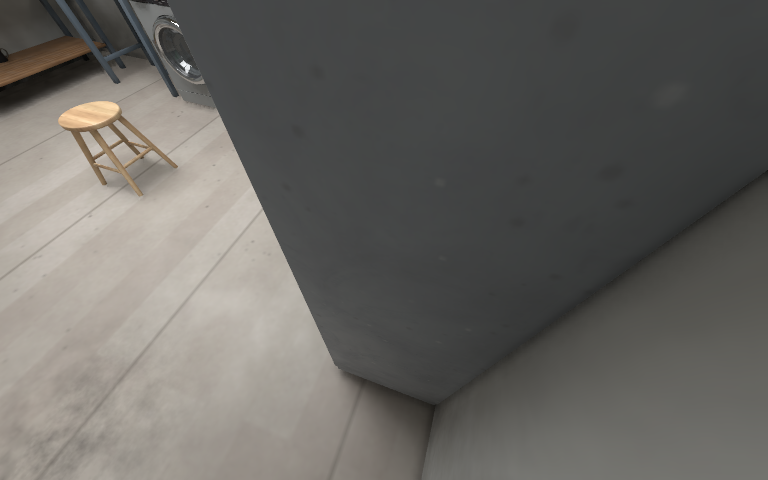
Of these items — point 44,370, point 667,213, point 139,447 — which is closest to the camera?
point 667,213

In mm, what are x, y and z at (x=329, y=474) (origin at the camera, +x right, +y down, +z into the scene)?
(-199, 856, 1018)

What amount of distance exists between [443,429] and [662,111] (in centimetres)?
99.1

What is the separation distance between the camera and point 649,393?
0.219 m

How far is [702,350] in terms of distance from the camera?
0.189 m

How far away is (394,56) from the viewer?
0.201 m

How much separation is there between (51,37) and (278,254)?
3626mm

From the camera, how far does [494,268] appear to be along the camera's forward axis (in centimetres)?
34.7

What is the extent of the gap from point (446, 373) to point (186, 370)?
45.01 inches

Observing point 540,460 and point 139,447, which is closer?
point 540,460

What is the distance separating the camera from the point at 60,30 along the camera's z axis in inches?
111.00

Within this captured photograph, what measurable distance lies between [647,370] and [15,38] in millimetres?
4725

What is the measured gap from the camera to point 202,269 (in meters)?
1.513

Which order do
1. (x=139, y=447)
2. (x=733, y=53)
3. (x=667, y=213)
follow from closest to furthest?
(x=733, y=53), (x=667, y=213), (x=139, y=447)

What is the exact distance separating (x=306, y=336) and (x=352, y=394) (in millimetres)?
334

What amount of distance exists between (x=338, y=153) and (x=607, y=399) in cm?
34.9

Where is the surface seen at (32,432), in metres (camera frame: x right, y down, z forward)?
(-1.344, 0.736, 1.067)

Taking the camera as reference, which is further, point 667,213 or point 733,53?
point 667,213

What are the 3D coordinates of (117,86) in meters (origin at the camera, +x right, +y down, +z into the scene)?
(-2.570, -1.480, 2.689)

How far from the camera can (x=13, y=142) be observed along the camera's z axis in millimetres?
2126

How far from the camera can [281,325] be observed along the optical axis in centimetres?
134.2

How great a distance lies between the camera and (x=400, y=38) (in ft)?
0.627

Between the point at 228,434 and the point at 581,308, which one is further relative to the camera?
the point at 228,434
